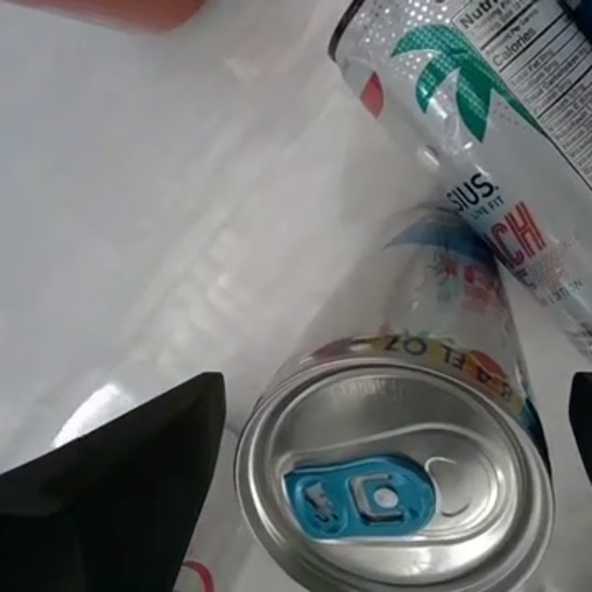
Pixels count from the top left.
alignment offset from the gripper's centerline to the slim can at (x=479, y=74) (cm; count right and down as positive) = (2.5, -6.4)
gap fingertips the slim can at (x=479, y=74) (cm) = 8.6
